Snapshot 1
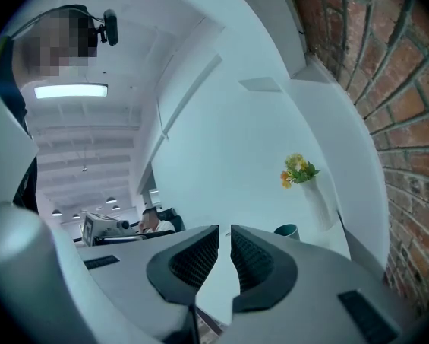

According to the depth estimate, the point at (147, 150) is 2.243 metres from the camera.
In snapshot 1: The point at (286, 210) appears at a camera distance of 0.527 metres.
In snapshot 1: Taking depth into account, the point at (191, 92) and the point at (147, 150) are 1.722 metres apart.
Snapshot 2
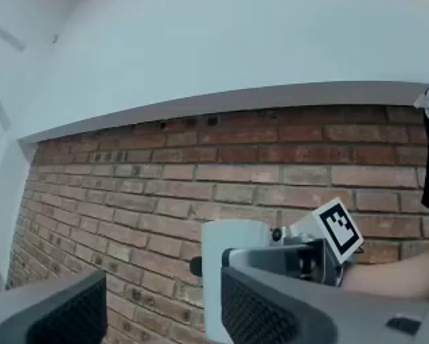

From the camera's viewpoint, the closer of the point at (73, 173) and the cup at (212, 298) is the cup at (212, 298).
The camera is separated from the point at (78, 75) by 0.775 metres.
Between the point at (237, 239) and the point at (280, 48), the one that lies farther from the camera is the point at (280, 48).
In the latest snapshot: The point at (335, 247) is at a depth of 0.211 metres.
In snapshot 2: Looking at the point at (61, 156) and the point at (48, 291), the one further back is the point at (61, 156).
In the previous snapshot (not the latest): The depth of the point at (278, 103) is 0.501 metres.
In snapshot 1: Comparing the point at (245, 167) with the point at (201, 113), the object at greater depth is the point at (201, 113).
